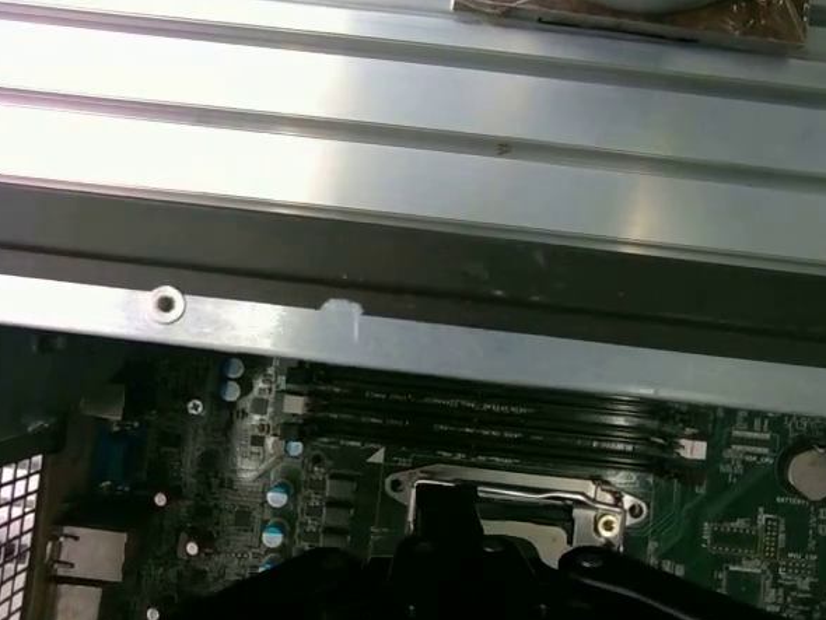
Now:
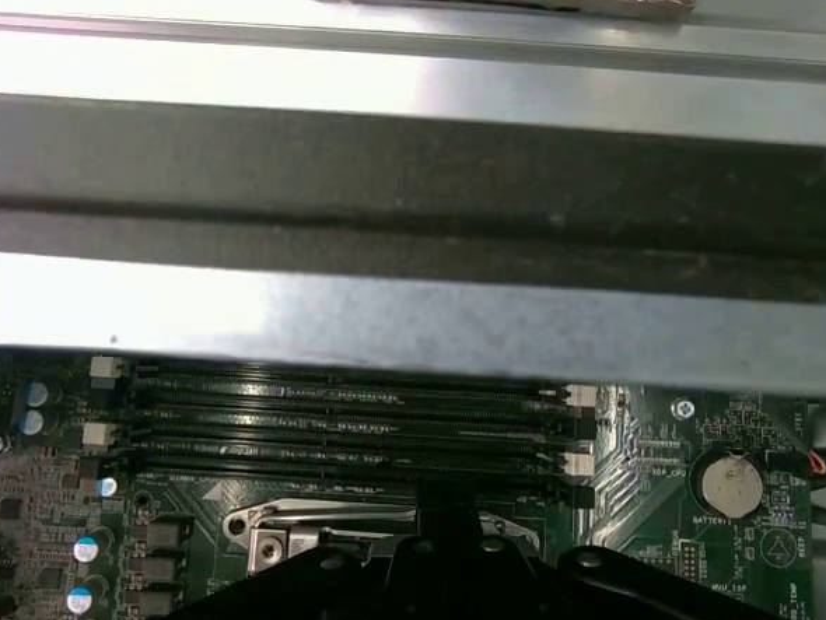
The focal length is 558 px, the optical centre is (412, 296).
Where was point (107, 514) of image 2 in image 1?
[287, 469]
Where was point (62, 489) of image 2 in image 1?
[249, 447]
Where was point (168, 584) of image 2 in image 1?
[338, 528]
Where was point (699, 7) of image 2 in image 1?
[812, 45]
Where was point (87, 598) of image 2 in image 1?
[278, 535]
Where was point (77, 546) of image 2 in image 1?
[270, 494]
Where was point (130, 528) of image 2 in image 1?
[307, 481]
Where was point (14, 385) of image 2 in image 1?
[209, 359]
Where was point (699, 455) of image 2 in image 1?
[785, 446]
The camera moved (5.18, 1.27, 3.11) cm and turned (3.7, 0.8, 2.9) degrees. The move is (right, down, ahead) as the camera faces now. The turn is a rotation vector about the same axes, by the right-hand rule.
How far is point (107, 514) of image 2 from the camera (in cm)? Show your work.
Same point in image 1: (287, 469)
Lens distortion: small
With the camera's turn undone = (287, 469) rotated by (-3.7, -0.8, -2.9) degrees = (286, 517)
Shift in x = 286 - 107 = 179 px
Pixels from centre = 286 - 412 = -126 px
Depth = (focal length * move right - pixels from centre * move ahead) / shift = (558 * 5.18 - (-126) * 3.11) / 179 = (2890.44 - (-391.86)) / 179 = 3282.3 / 179 = 18.3 cm
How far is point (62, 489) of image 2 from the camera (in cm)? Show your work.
Same point in image 1: (249, 447)
Lens distortion: small
With the camera's turn undone = (249, 447) rotated by (-3.7, -0.8, -2.9) degrees = (246, 496)
Shift in x = 246 - 62 = 184 px
Pixels from centre = 246 - 412 = -166 px
Depth = (focal length * move right - pixels from centre * move ahead) / shift = (558 * 5.18 - (-166) * 3.11) / 184 = (2890.44 - (-516.26)) / 184 = 3406.7 / 184 = 18.5 cm
